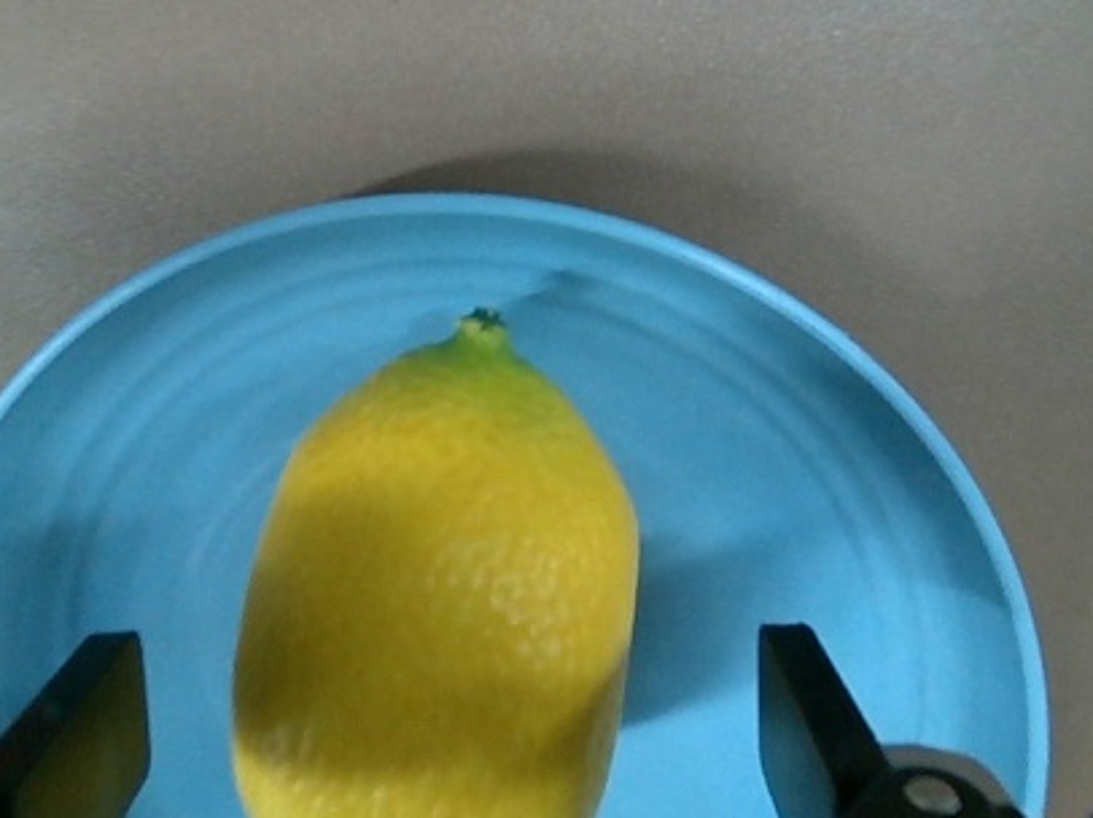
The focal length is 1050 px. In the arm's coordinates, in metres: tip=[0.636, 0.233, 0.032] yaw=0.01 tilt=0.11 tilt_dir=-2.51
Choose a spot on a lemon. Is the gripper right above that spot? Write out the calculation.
Lemon: at (437, 612)
Going straight down, the gripper lands at: (455, 641)
Offset right in the image: about 0.002 m
Offset up in the image: about 0.020 m
Image right, in the arm's axes = (cos(yaw), sin(yaw)) = (cos(0.01), sin(0.01)) = (1.000, 0.010)
Image up, in the arm's axes = (-sin(yaw), cos(yaw)) = (-0.010, 1.000)
Move = offset right * image right + offset up * image up = 0.002 * (1.000, 0.010) + 0.020 * (-0.010, 1.000) = (0.002, 0.020) m
Goal = tip + move = (0.636, 0.233) + (0.002, 0.020) = (0.638, 0.253) m
Distance to move = sqrt(0.002^2 + 0.020^2) = 0.02010 m
Lined up (within 0.02 m)? 0.02010 >= 0.02, so no
